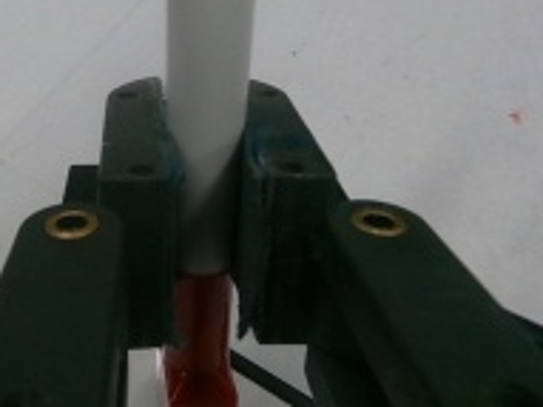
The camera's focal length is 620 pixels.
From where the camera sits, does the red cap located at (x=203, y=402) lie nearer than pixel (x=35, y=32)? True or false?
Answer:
true
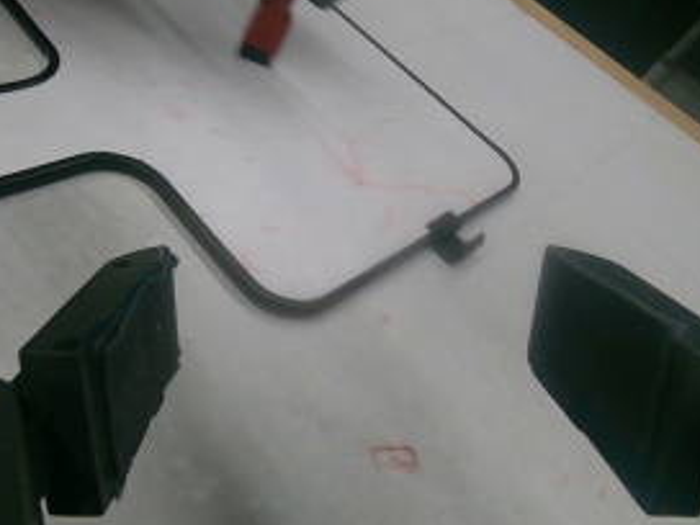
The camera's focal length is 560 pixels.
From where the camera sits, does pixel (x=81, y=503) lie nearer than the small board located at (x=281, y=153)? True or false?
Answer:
true
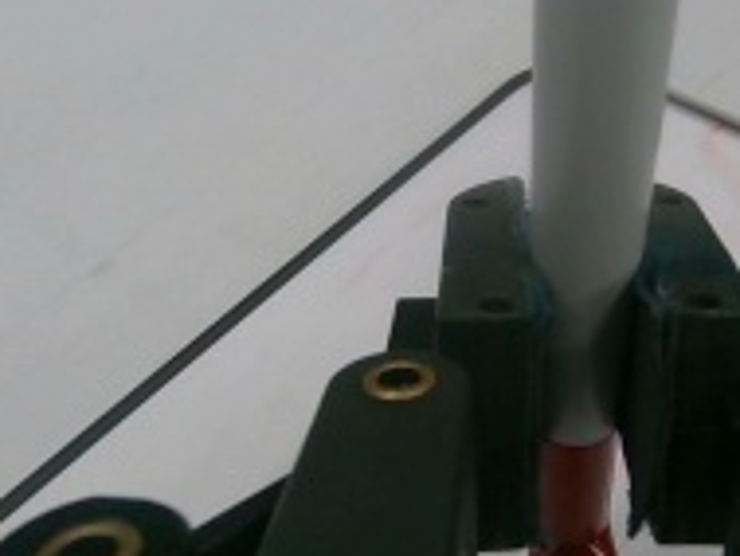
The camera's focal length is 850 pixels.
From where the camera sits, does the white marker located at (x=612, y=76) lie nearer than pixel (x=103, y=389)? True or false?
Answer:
true
